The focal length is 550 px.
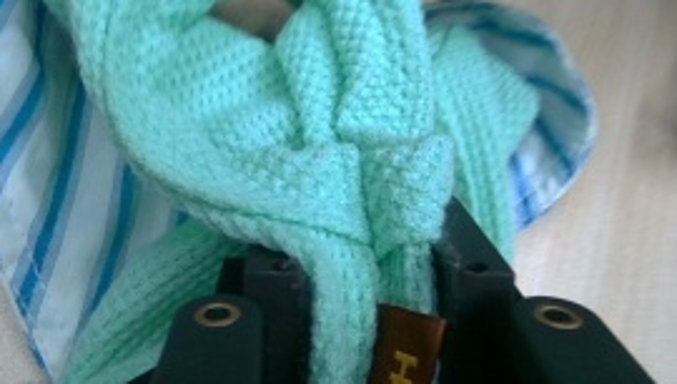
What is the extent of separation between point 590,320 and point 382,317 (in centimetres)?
2.7

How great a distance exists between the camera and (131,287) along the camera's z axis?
0.277 ft

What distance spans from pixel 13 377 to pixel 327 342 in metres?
0.064

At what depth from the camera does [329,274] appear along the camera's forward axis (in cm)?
7.8

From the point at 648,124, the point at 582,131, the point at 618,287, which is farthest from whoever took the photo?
the point at 648,124

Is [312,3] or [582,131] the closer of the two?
[312,3]

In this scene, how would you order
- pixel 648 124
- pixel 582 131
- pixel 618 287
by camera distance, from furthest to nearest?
pixel 648 124 > pixel 618 287 > pixel 582 131

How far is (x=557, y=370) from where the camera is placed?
61 millimetres

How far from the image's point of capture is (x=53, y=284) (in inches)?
3.80

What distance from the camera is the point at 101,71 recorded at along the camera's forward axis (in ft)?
0.266

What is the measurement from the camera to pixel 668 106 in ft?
0.576

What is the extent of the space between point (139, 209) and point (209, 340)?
3.8 cm

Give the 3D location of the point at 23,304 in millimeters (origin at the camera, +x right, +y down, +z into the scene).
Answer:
(-60, 21, 99)

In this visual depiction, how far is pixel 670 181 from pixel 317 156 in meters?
0.126

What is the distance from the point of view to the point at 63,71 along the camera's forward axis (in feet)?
0.307

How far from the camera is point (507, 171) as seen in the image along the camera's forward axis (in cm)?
10.6

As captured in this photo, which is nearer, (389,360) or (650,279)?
(389,360)

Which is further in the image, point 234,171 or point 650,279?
point 650,279

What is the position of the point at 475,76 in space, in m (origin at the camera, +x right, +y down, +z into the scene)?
(0.027, -0.023, 0.112)

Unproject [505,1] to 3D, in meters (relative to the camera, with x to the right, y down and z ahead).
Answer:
(0.052, -0.060, 0.176)

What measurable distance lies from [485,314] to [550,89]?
6.3cm

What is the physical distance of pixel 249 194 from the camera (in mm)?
80

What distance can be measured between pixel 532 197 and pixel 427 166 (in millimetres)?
41
